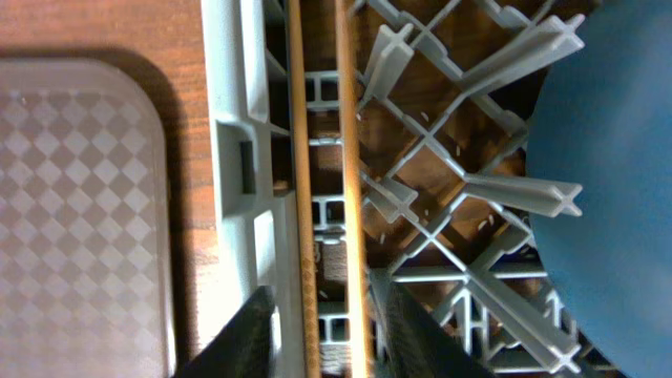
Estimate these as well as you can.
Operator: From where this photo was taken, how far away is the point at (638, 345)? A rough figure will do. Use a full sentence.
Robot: From the viewpoint of this photo, the point at (638, 345) is 0.12 m away.
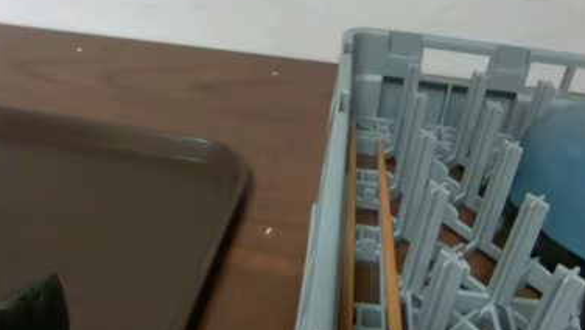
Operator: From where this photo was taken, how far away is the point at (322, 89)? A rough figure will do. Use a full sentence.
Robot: From the viewpoint of this photo, the point at (322, 89) is 0.55 m away.
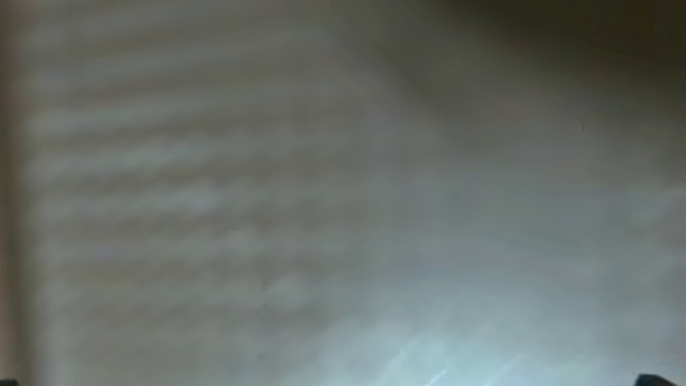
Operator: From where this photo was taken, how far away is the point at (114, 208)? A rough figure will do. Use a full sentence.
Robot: From the viewpoint of this photo, the point at (114, 208) is 0.25 m away.
